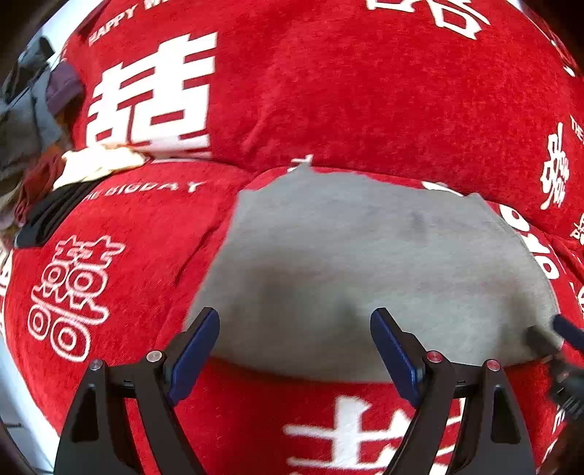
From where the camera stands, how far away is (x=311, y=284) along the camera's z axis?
7.13 inches

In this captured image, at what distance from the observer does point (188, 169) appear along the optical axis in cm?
37.1

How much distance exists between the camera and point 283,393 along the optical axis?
139mm

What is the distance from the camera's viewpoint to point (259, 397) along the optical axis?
138 millimetres

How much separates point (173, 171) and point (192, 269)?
0.767 feet

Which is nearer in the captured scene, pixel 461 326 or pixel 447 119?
pixel 461 326

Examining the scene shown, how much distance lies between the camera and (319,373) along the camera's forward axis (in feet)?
0.47

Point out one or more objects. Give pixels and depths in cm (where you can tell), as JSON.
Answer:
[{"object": "cream cloth", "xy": [98, 164]}, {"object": "red sofa cover", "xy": [328, 91], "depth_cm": 26.1}, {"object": "grey cloth", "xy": [365, 263], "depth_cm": 19.3}]

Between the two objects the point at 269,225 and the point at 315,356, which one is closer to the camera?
the point at 315,356

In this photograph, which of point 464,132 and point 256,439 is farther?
point 464,132

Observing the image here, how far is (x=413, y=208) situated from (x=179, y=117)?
0.41m

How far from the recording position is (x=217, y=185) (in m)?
0.35

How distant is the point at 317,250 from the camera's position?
8.19 inches

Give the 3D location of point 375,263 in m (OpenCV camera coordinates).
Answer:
(0.073, 0.013, 0.193)

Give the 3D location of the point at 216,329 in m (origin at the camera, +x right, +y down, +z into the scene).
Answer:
(-0.040, 0.042, 0.108)

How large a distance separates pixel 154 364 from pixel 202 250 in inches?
8.30

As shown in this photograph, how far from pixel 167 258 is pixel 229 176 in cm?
20.3

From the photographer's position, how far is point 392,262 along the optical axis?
19.3 centimetres
